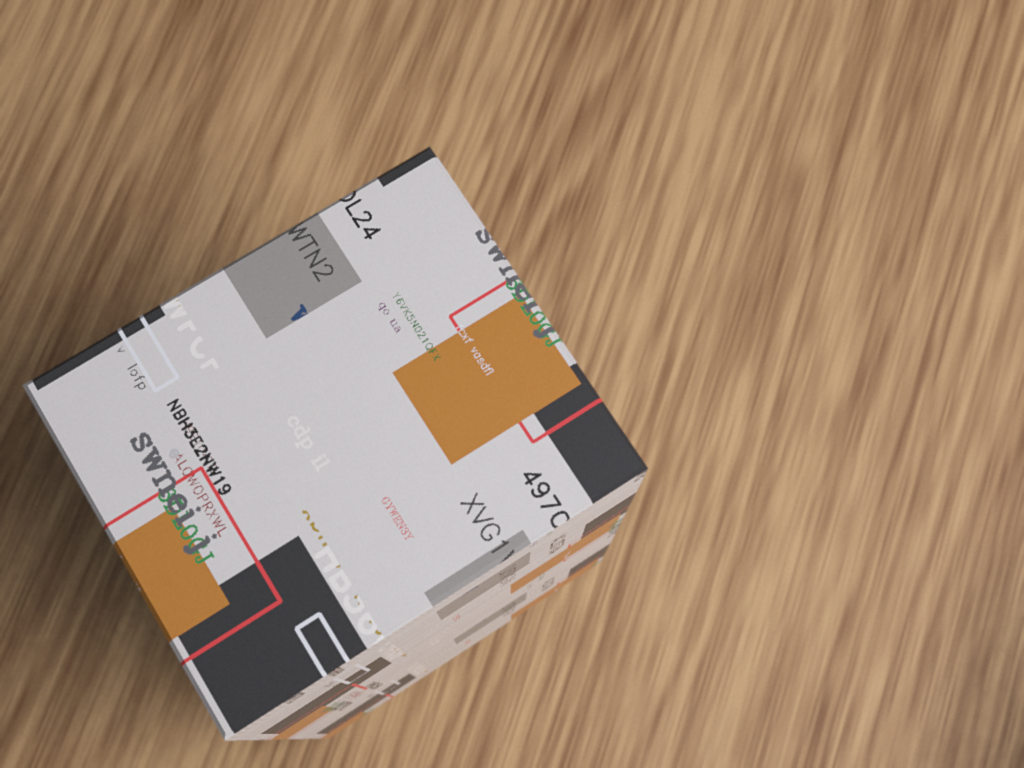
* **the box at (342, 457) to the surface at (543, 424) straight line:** 0.03 m
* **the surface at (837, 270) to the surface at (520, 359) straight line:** 0.16 m
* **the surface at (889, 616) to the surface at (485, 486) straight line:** 0.16 m
